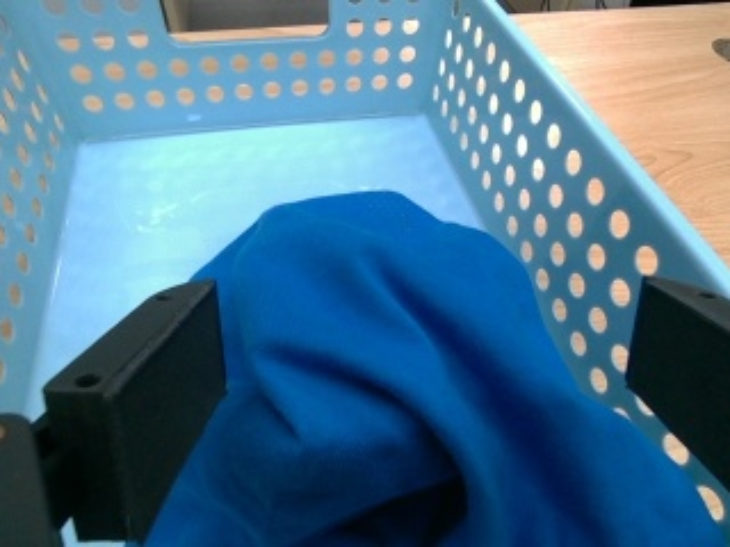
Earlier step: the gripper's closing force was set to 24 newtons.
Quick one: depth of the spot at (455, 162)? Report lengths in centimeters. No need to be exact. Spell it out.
twenty-six centimetres
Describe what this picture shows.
A crumpled blue cloth lies in a light blue plastic basket with rows of holes in its sides, on a wooden surface, with black gripper parts at the edges of the view.
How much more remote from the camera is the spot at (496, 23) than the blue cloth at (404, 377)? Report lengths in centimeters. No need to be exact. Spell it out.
eleven centimetres
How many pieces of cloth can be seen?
There is one piece of cloth.
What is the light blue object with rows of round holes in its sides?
It is a plastic basket.
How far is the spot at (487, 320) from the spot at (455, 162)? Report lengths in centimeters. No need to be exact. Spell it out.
sixteen centimetres
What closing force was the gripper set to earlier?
24 newtons
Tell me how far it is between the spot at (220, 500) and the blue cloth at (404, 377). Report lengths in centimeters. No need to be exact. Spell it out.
five centimetres
